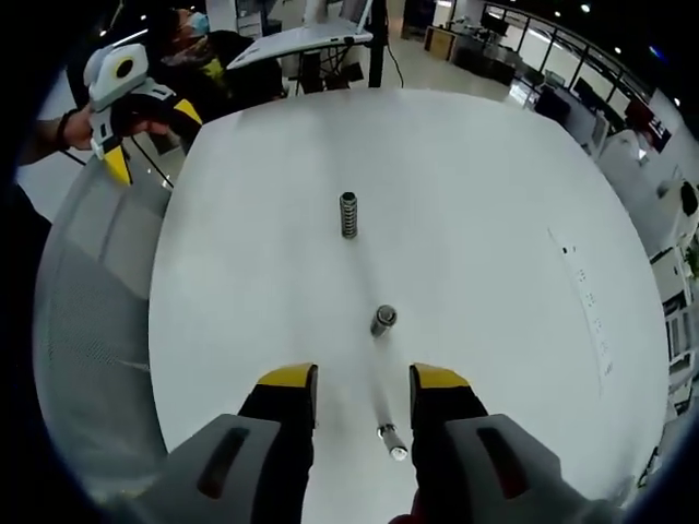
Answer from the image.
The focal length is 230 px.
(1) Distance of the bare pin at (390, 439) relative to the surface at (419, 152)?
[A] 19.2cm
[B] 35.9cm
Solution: B
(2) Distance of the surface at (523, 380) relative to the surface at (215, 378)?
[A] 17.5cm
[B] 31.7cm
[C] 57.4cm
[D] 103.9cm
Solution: B
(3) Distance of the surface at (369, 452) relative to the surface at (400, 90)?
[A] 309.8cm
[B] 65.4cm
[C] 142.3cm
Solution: B
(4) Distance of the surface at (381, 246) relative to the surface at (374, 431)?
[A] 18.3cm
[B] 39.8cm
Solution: A
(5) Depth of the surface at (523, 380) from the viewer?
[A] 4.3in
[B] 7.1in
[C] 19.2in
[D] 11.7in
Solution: B
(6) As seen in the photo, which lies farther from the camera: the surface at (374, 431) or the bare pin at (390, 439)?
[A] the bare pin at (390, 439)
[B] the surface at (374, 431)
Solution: B
